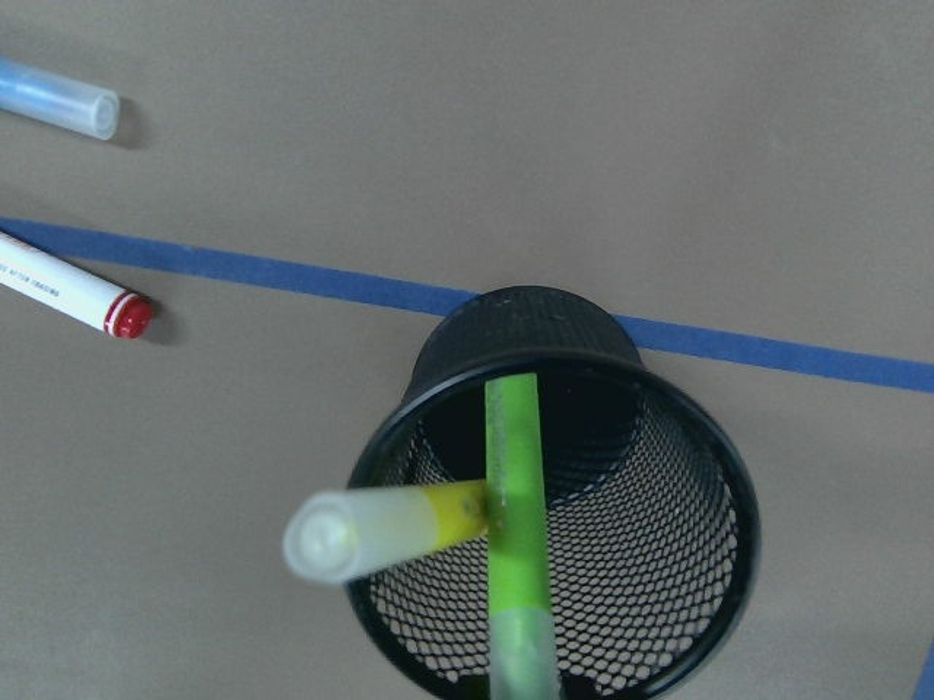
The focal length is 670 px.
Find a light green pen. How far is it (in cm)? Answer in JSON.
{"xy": [523, 655], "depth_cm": 14.1}
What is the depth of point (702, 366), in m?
0.23
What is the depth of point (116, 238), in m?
0.23
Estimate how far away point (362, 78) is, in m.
0.21
